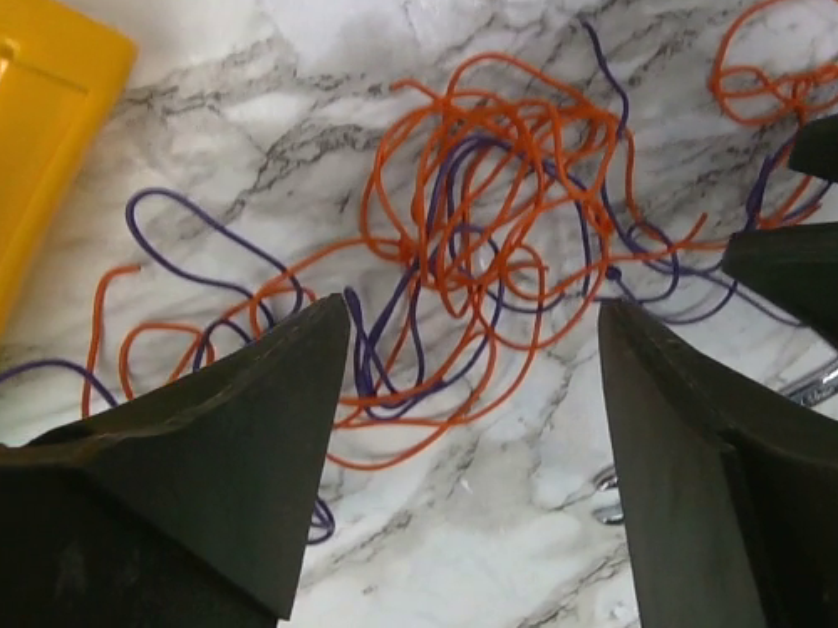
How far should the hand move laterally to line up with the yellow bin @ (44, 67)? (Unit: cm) Left 9 centimetres
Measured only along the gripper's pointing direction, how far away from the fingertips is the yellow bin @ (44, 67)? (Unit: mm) 36 millimetres
